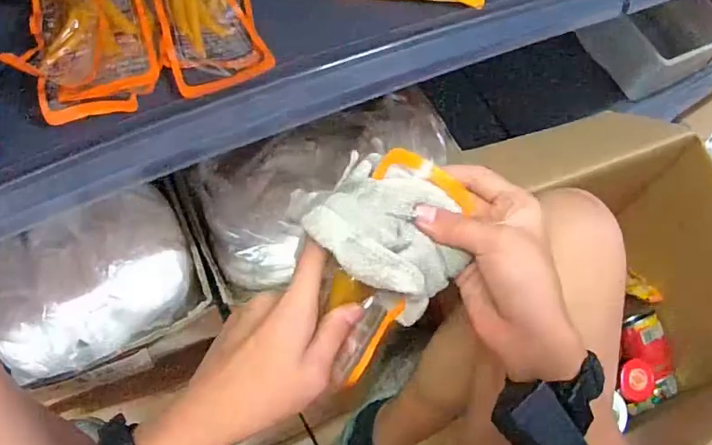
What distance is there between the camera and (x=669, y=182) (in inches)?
25.03

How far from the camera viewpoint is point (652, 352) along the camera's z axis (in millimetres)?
741

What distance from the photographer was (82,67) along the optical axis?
12.87 inches

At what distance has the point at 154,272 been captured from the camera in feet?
1.658

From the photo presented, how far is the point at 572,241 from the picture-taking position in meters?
0.363

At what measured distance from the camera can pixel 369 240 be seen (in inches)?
11.97

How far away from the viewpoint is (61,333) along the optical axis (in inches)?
18.93

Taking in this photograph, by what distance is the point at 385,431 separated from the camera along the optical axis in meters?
0.614

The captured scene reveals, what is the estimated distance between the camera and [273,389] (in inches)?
11.73
